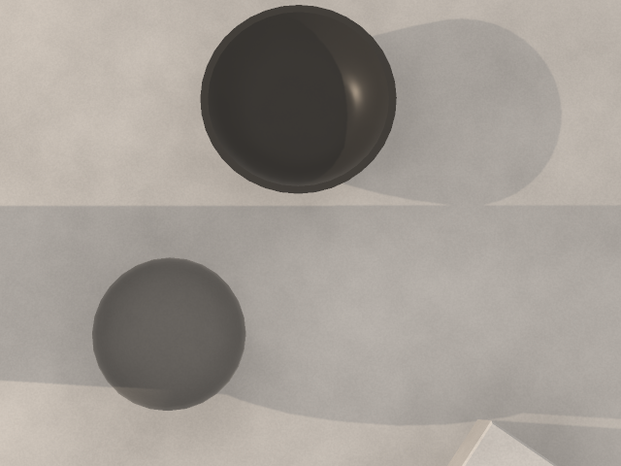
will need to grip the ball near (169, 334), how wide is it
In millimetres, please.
Best guess: 55 mm.
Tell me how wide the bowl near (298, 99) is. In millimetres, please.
Something like 76 mm.
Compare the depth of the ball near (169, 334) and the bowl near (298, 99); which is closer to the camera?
The closer one is the ball.
